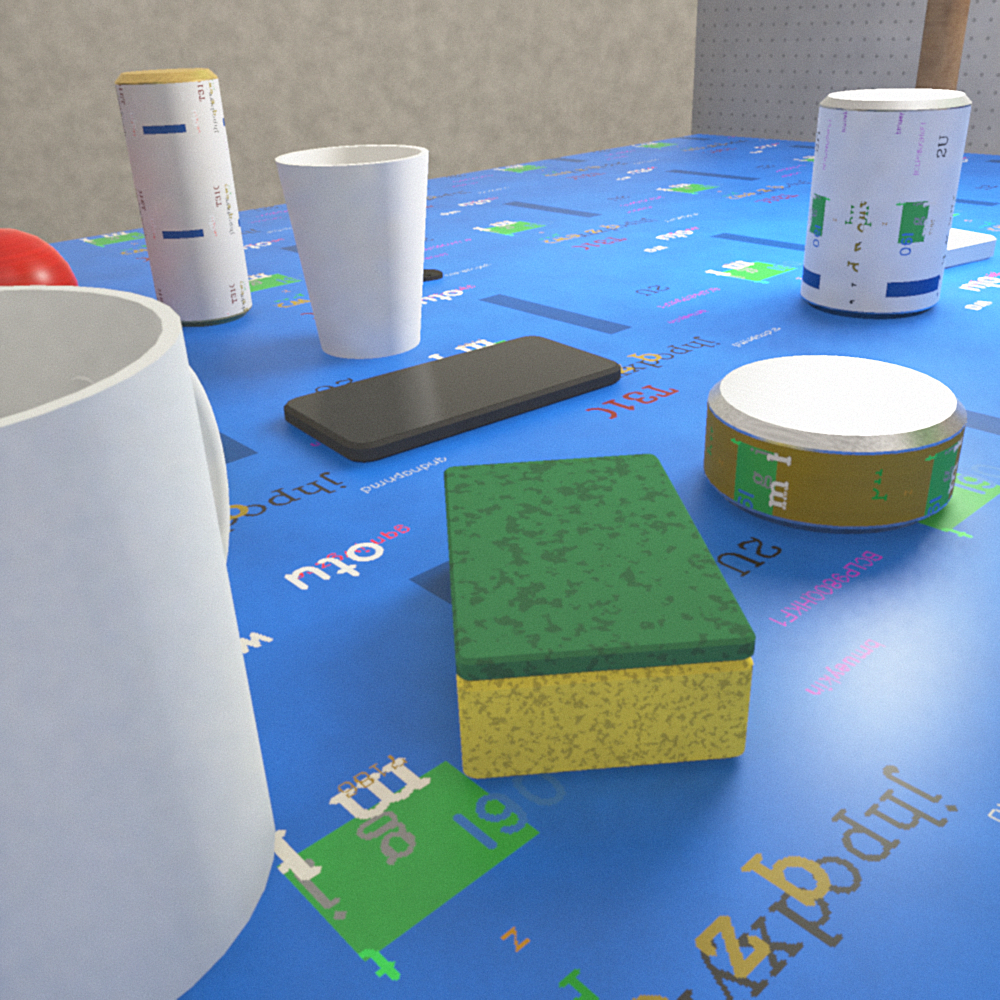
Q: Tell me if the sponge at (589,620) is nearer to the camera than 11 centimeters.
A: No
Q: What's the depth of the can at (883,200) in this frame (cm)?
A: About 49.8 centimeters.
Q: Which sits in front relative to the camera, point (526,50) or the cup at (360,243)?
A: The nearer one is the cup at (360,243).
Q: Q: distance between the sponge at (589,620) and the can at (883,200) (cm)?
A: approx 37.6 centimeters
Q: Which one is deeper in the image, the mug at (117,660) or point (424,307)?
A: Probably point (424,307).
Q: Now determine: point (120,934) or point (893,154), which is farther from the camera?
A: Point (893,154) is deeper.
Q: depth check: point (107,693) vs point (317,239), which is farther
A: Point (317,239) is more distant.
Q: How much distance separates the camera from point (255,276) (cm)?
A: 66.9 centimeters or so.
